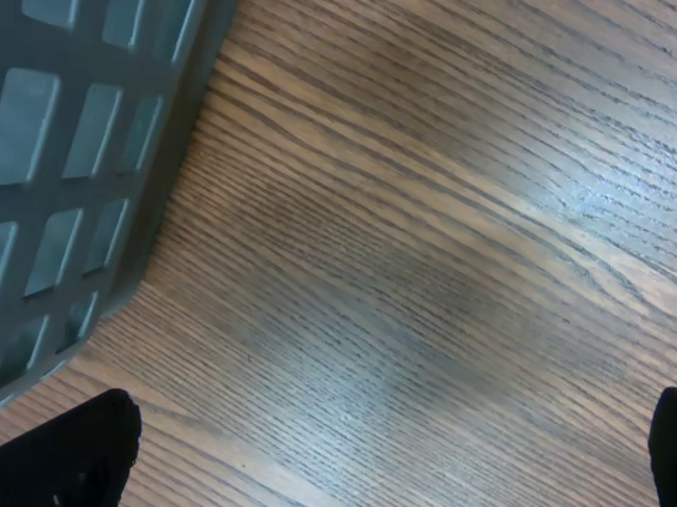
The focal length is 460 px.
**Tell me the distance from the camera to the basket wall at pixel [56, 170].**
4.9 inches

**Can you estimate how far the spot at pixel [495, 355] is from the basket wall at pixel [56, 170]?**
6.4 inches

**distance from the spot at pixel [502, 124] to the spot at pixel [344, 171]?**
2.5 inches

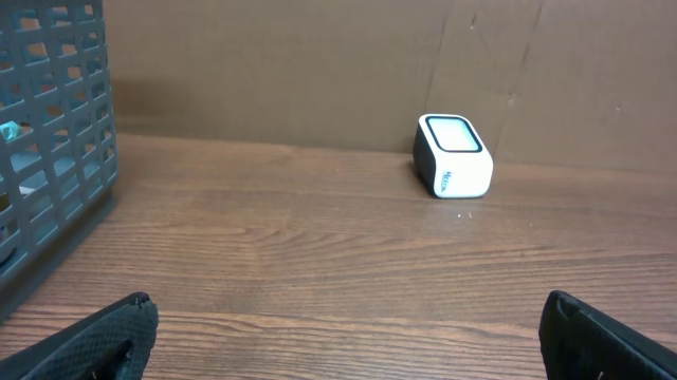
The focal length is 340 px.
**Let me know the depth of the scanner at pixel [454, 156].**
18.8 inches

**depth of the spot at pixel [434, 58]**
22.0 inches

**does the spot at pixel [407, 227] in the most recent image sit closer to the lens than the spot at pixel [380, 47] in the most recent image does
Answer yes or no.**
yes

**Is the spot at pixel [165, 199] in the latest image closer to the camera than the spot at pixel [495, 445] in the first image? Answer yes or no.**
no

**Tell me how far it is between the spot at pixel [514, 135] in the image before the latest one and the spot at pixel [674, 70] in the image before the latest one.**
2.3 inches

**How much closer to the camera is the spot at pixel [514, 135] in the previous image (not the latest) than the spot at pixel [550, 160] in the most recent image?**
18.8 inches

